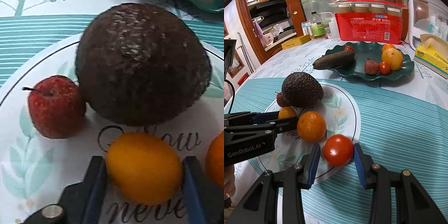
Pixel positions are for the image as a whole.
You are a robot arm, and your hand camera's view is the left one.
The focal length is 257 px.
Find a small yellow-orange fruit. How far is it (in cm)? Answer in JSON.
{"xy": [143, 167], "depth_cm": 10.5}
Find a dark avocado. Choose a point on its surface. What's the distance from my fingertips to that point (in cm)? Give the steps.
Where the fingertips would meet: at (139, 166), depth ≈ 13.1 cm
Dark avocado: at (141, 63), depth ≈ 10.5 cm
Ahead = object depth - fingertip depth = 10.5 - 13.1 = -2.6 cm
Right of the fingertips ≈ 0.1 cm
Down from the fingertips ≈ -5.0 cm
Total distance = √(ahead² + right² + down²) = √((-2.6)² + 0.1² + (-5.0)²) = 5.6 cm
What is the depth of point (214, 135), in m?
0.149
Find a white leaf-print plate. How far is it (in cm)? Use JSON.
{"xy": [41, 180], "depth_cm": 12.1}
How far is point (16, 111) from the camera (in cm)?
13.7
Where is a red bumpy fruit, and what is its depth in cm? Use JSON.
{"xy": [57, 106], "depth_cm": 11.6}
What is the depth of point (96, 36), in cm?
10.7
